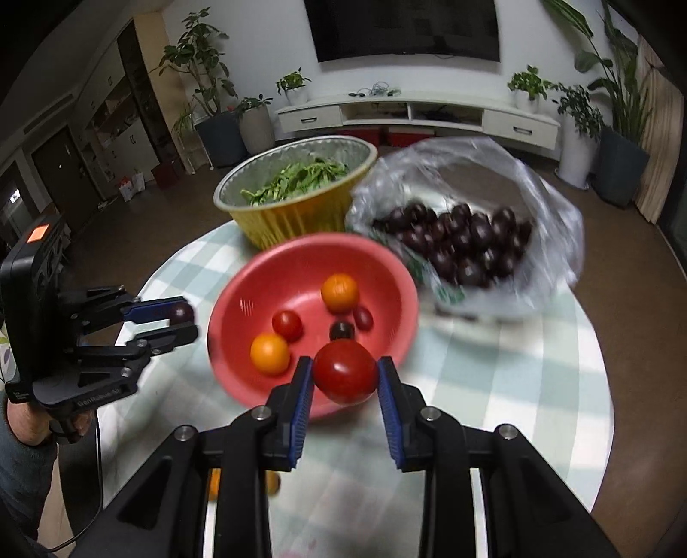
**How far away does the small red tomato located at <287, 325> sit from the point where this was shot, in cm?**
26.0

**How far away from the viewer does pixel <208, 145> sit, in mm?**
1962

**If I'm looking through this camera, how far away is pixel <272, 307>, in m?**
0.297

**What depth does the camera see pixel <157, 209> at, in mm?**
1990

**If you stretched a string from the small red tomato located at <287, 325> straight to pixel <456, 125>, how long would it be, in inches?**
70.2

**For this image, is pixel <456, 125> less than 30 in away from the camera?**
no

